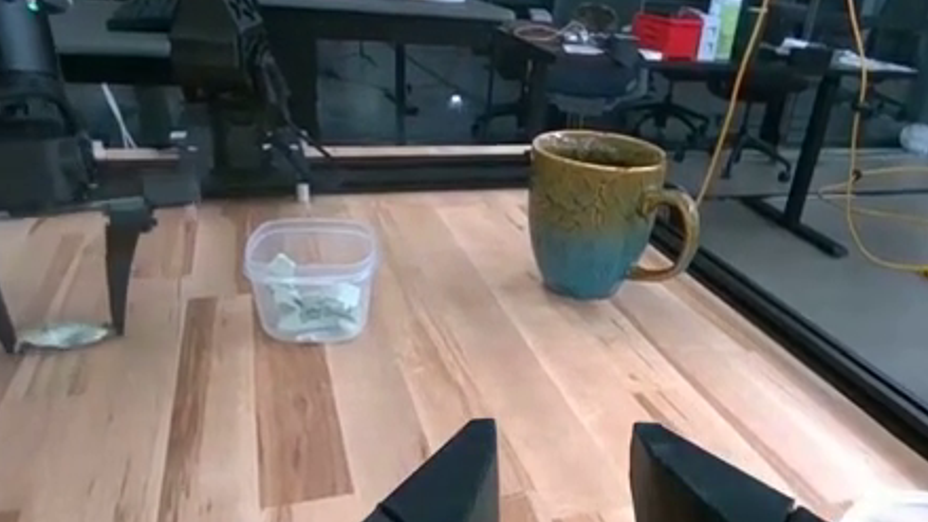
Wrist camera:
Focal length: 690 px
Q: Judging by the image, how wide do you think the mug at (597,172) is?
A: Something like 0.122 metres.
